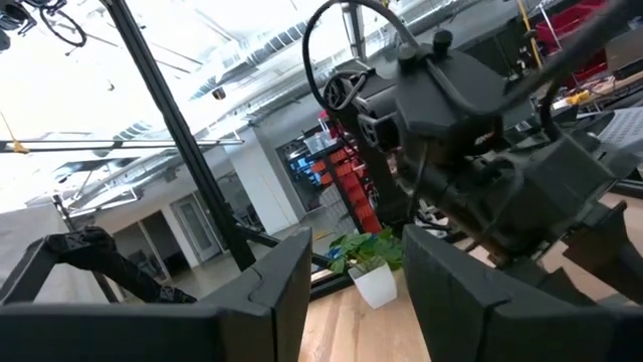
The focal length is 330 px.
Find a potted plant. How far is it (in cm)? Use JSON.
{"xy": [367, 252], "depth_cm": 57.9}
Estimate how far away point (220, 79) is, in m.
4.226
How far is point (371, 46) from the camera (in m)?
4.766
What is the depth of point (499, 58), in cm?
396.0
